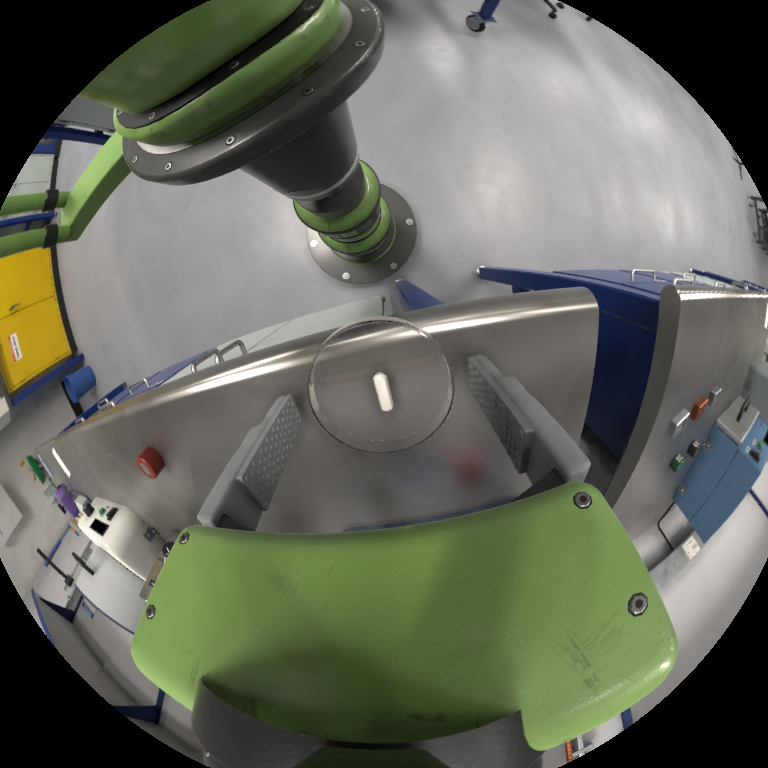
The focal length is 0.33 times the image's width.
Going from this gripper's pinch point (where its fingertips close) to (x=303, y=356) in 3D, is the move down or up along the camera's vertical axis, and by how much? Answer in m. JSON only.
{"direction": "up", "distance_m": 0.022}

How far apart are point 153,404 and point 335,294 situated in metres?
0.900

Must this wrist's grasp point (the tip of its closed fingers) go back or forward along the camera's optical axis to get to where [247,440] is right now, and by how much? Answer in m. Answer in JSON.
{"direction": "back", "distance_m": 0.038}

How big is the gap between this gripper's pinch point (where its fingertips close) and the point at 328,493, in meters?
0.118

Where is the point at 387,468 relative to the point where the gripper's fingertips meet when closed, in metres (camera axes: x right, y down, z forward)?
(0.005, 0.061, 0.044)

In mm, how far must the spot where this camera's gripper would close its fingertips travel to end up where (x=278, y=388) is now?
69

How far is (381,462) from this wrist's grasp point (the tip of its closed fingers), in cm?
6.9

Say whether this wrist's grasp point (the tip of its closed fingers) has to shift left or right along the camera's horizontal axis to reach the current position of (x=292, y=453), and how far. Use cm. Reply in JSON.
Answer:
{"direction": "left", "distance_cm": 6.9}

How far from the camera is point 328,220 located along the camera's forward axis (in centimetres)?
35.8

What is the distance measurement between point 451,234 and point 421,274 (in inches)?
8.35

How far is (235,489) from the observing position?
0.271ft

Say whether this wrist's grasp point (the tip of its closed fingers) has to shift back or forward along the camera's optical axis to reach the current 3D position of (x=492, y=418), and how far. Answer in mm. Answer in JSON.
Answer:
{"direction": "back", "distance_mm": 37}

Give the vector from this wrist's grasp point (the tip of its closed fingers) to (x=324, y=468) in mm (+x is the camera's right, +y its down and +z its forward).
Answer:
(-45, 62, 45)

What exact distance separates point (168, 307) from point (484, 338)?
4.916 ft

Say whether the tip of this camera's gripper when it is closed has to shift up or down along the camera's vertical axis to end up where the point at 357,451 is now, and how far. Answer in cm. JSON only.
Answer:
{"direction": "down", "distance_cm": 4.5}

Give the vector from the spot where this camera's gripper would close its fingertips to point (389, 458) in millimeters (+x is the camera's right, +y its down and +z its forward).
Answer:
(6, 51, 40)

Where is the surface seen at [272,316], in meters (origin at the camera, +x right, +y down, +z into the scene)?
(-0.489, -0.296, 1.014)

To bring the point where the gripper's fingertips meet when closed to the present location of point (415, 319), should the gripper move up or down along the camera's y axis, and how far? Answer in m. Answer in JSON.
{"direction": "up", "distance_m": 0.043}

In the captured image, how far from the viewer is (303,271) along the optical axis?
36.76 inches

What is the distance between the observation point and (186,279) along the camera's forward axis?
90.6 cm
